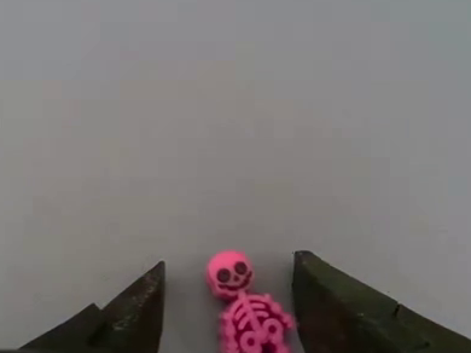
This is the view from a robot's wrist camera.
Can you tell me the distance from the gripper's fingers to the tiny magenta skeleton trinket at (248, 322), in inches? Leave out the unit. 0.7
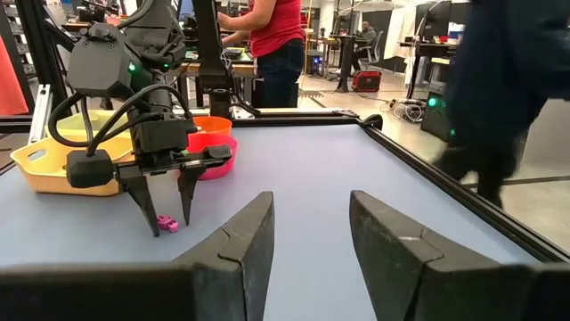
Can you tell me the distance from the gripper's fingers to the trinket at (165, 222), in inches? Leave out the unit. 11.6
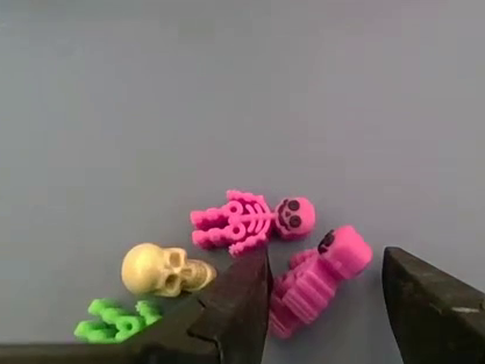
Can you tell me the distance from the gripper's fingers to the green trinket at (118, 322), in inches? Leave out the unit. 2.2
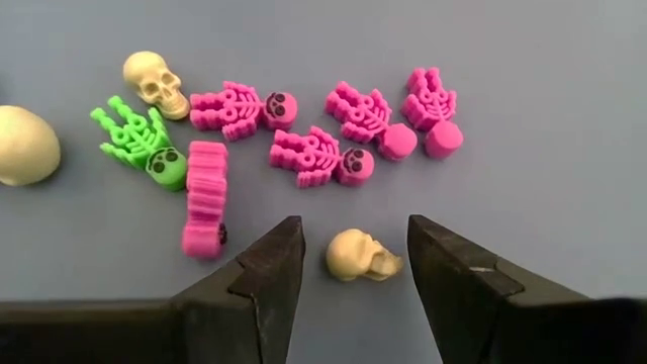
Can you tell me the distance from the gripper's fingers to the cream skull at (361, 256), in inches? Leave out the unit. 0.5
